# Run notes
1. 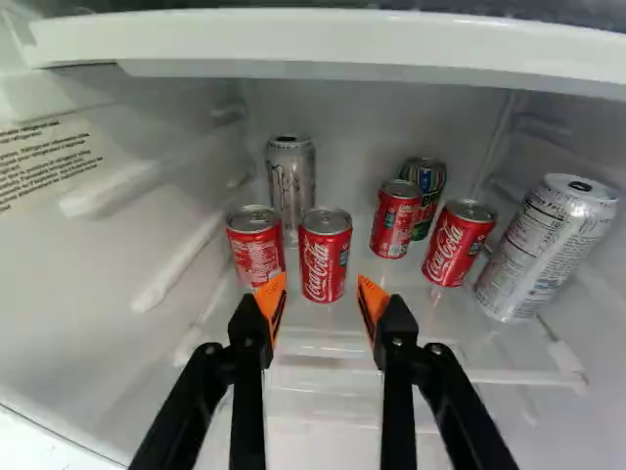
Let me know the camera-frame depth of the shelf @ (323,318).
The depth is 26.8 centimetres.
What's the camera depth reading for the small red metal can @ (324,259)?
23.6 centimetres, roughly.
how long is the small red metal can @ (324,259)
Around 10.9 centimetres, longest side.
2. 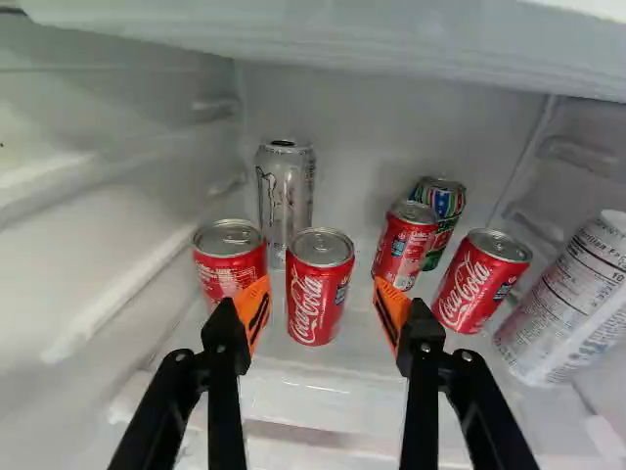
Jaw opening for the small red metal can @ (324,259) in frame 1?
My estimate is 5.1 centimetres.
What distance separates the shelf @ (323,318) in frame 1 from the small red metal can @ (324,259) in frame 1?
roughly 7.7 centimetres
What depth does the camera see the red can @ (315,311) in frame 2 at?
That's 19.4 centimetres.
